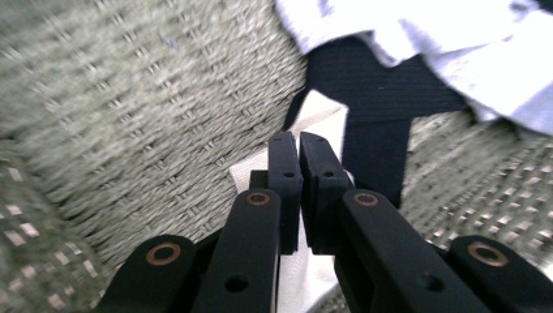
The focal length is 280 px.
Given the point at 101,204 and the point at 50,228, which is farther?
the point at 101,204

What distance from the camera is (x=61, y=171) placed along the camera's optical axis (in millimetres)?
144

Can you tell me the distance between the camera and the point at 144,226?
15.3 cm

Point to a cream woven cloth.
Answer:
(320, 131)

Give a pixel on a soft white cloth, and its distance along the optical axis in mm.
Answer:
[458, 44], 145 mm

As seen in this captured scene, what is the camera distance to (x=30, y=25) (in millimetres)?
137

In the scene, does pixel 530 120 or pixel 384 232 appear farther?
pixel 530 120

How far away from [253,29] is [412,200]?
14.2 centimetres

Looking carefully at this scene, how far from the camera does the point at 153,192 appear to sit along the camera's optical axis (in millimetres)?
153

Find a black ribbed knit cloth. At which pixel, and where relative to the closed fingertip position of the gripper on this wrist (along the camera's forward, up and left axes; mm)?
(384, 98), offset (45, 34, -50)

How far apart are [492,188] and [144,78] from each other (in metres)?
0.222

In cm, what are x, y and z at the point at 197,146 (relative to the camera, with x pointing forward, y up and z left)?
(15.6, 0.6, 4.4)

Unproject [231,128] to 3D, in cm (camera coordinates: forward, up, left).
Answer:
(15.9, 1.6, 2.5)

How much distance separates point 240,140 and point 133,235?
0.078 meters

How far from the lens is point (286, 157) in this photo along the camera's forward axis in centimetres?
9.7

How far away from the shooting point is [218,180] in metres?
0.159

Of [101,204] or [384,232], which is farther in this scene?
[101,204]

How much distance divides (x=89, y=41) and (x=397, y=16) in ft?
0.521

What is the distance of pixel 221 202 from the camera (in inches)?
6.31

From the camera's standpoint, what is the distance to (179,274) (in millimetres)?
54
